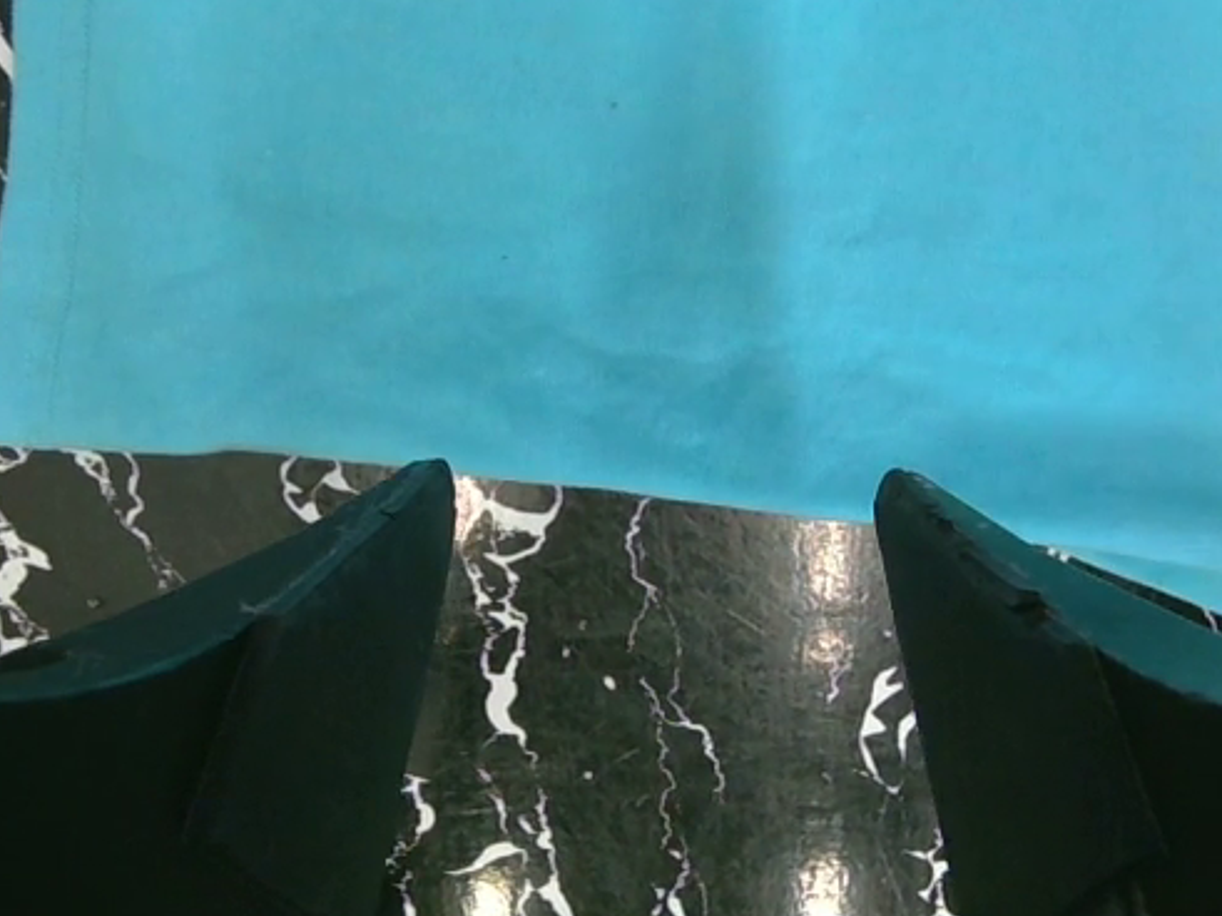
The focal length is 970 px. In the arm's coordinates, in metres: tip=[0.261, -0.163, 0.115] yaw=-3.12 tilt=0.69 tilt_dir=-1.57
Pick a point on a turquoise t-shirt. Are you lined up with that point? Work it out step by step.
Turquoise t-shirt: at (760, 135)
Going straight down, the gripper lands at: (661, 372)
Gap right in the image ≈ 0.023 m
Gap up in the image ≈ 0.061 m
Image right, in the arm's axes = (cos(yaw), sin(yaw)) = (cos(-3.12), sin(-3.12)) = (-1.000, -0.022)
Image up, in the arm's axes = (-sin(yaw), cos(yaw)) = (0.022, -1.000)
Move = gap right * image right + gap up * image up = 0.023 * (-1.000, -0.022) + 0.061 * (0.022, -1.000) = (-0.022, -0.062) m
Goal = tip + move = (0.261, -0.163) + (-0.022, -0.062) = (0.239, -0.225) m
Distance to move = sqrt((-0.022)^2 + (-0.062)^2) = 0.066 m
Lined up (within 0.02 m)? 0.066 >= 0.02, so no
